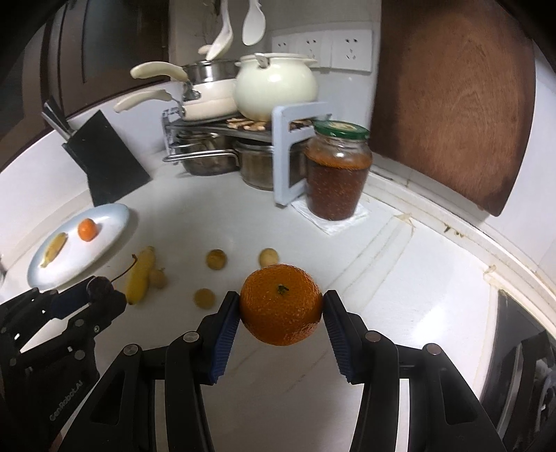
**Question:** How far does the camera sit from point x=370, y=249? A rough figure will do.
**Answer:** About 30 cm.

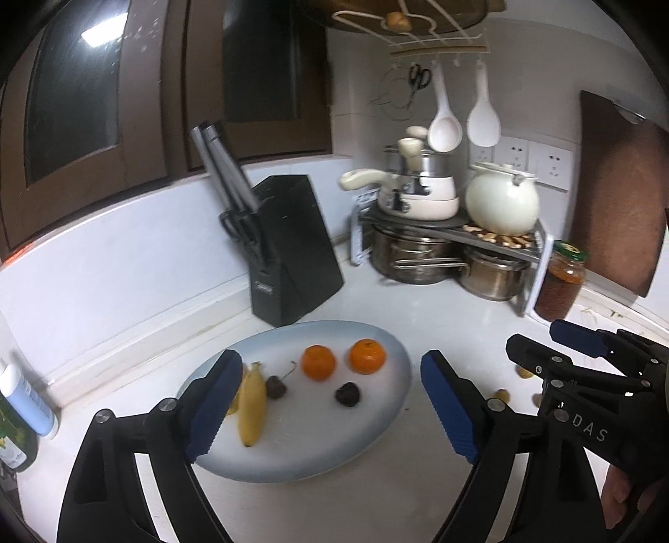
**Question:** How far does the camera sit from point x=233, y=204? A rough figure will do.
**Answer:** About 33 cm.

